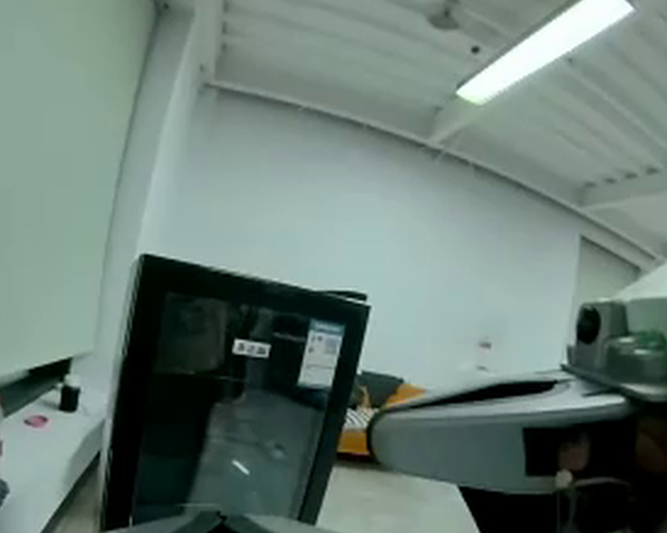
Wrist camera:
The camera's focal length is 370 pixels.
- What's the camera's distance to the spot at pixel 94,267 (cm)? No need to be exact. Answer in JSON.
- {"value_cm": 150}
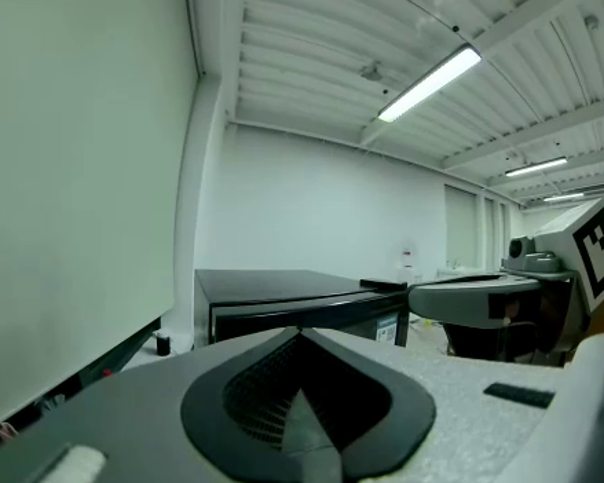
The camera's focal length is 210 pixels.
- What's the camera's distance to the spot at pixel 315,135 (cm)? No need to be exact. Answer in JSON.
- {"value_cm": 273}
